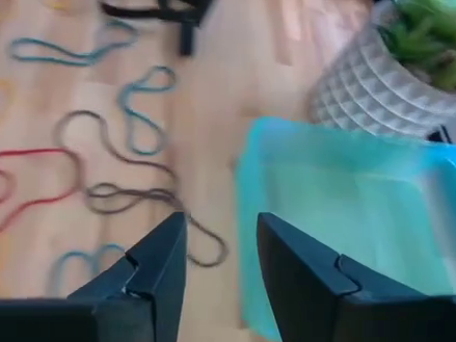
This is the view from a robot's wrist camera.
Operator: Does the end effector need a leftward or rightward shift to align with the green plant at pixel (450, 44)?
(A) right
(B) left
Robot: A
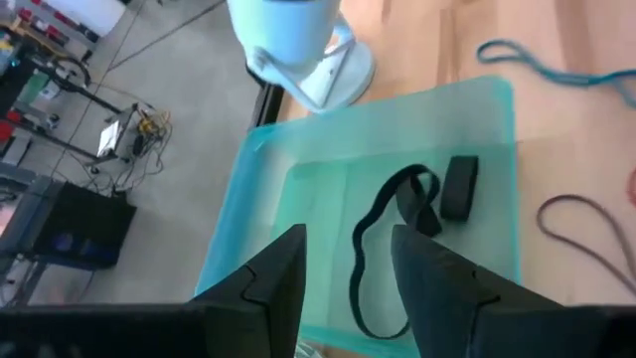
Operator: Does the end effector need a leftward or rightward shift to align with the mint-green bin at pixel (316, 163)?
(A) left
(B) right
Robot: A
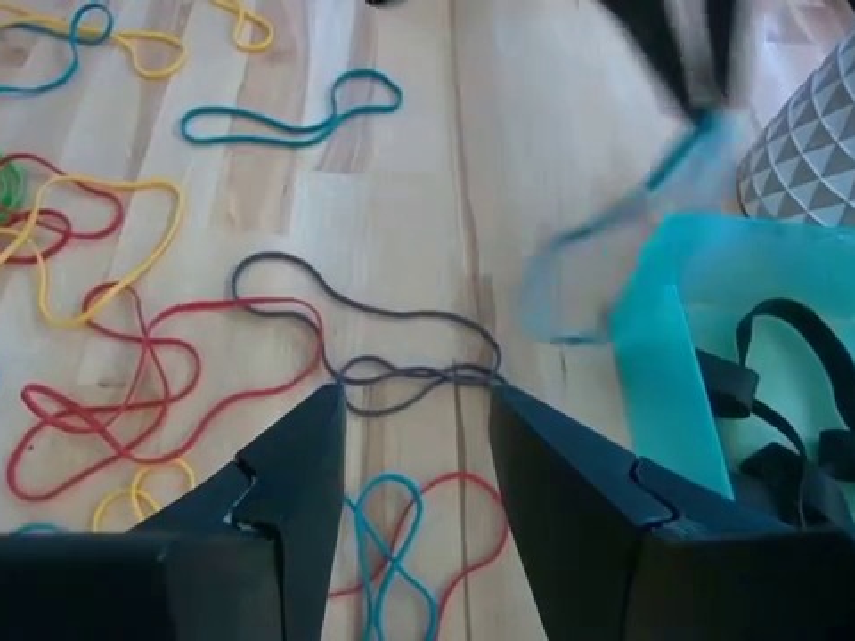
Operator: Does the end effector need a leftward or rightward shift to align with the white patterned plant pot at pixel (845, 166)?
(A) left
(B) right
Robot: B
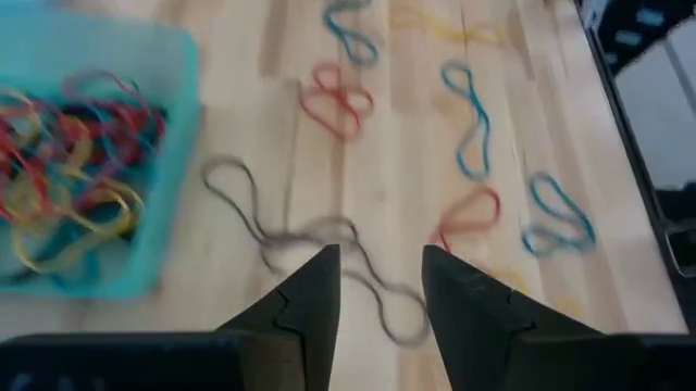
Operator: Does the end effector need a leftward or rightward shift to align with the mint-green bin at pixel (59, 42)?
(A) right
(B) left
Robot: B
